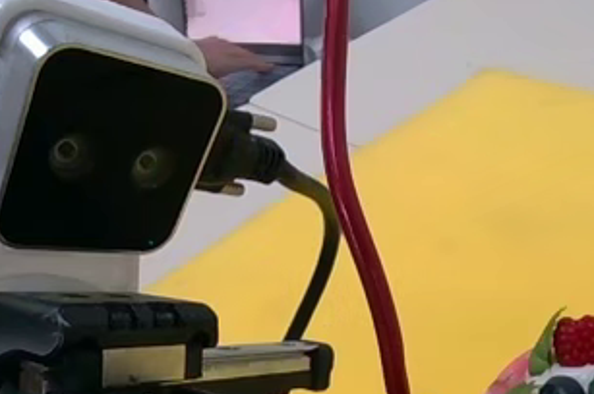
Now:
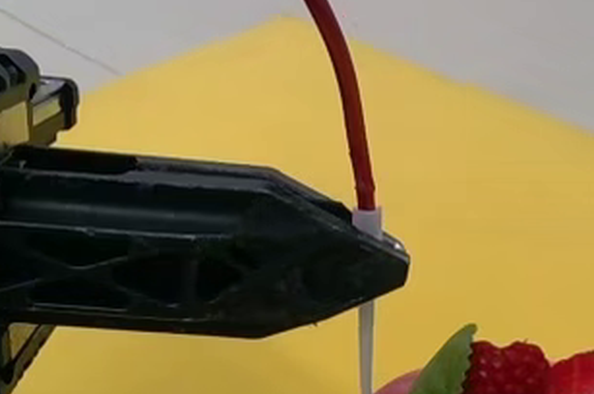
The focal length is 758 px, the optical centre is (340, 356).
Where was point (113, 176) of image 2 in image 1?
moved
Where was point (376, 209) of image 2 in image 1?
moved
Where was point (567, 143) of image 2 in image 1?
out of view
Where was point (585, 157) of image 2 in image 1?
out of view
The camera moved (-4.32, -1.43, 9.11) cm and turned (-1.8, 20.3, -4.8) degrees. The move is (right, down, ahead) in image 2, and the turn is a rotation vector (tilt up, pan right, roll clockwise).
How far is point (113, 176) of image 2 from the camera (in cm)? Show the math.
Same point in image 1: it moved, so can't triangulate
Estimated depth ≈ 12.6 cm
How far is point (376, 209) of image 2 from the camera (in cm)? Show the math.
Same point in image 1: it moved, so can't triangulate
Estimated depth ≈ 13.7 cm
